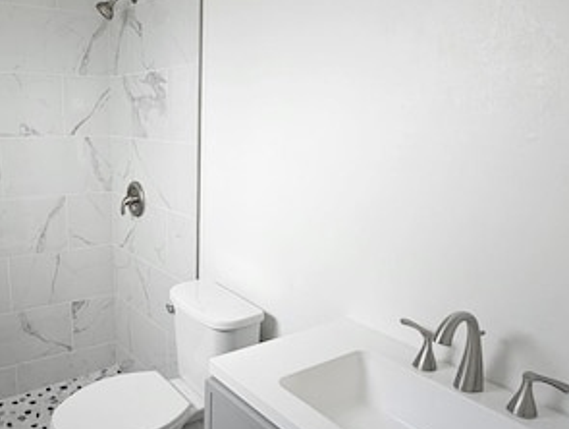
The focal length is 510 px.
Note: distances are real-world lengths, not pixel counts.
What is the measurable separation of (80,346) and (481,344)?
80.1 inches

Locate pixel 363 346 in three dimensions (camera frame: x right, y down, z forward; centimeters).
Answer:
(18, 34, 134)

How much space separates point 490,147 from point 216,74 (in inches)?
37.8

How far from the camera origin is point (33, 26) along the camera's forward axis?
209 centimetres

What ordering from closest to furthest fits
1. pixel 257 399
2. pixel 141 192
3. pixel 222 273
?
pixel 257 399 → pixel 222 273 → pixel 141 192

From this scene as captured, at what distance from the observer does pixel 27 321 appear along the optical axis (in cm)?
230

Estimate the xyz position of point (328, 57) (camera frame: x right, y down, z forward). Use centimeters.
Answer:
(10, -42, 145)

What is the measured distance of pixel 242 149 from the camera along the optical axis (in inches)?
68.4

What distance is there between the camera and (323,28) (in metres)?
1.46

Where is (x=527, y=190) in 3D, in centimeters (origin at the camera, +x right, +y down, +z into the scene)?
(46, -4, 115)

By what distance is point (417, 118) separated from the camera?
4.25ft

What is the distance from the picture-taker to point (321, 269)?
1.55 meters

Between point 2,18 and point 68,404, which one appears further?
point 2,18

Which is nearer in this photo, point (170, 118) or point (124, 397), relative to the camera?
point (124, 397)

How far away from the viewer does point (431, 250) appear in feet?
4.27

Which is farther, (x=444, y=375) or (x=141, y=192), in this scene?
(x=141, y=192)

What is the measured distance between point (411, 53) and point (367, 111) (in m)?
0.17

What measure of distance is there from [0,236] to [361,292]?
1666 mm

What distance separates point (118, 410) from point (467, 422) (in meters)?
1.04

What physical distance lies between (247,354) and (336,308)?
1.23 feet

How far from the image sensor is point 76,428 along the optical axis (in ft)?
4.84

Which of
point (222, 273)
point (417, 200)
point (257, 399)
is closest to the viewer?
point (257, 399)

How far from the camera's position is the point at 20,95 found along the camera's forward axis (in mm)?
2090
